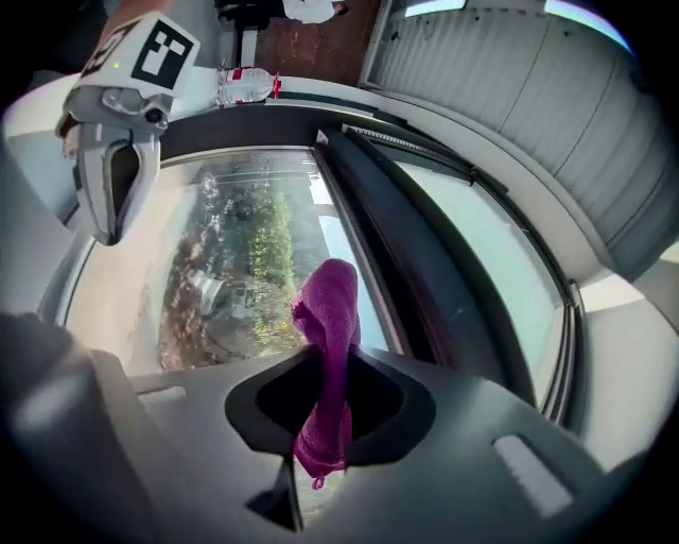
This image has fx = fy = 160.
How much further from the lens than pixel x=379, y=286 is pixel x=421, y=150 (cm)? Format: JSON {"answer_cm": 28.7}
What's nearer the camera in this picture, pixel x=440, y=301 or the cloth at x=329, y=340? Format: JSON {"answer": "cloth at x=329, y=340"}
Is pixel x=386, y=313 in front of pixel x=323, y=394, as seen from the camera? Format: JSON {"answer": false}
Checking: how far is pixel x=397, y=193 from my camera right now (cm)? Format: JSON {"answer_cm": 24.5}
